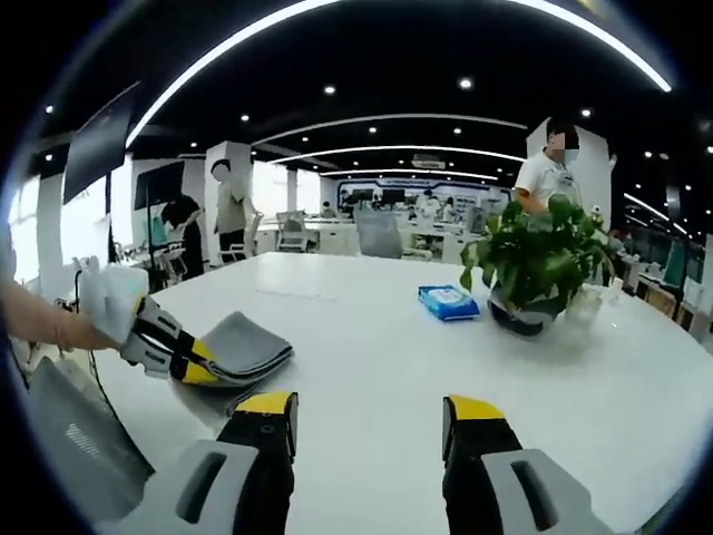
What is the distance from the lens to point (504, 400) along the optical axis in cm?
26.8

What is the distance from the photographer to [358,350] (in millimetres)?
414

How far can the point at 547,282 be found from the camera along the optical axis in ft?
1.127

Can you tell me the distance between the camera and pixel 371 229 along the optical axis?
1.871m

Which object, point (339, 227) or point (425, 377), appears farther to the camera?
point (339, 227)

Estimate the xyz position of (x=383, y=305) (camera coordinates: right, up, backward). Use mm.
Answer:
(48, -57, -612)

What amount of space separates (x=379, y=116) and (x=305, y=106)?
122.9cm

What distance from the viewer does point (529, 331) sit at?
1.395 feet

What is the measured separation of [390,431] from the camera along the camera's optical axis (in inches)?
9.45

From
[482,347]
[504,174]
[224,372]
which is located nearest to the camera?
[224,372]

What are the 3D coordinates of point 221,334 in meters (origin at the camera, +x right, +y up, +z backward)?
(-0.263, -0.093, -0.364)

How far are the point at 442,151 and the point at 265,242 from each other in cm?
436.1

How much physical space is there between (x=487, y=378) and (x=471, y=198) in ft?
18.423

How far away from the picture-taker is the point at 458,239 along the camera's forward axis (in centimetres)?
258.8

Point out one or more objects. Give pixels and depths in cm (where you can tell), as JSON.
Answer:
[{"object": "blue packet", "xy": [449, 301], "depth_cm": 55.3}, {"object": "mesh chair", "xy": [67, 435]}, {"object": "potted green plant", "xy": [535, 262], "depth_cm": 36.5}]

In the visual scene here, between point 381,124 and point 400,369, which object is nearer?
point 400,369

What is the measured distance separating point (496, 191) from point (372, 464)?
19.352 ft

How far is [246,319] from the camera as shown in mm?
396
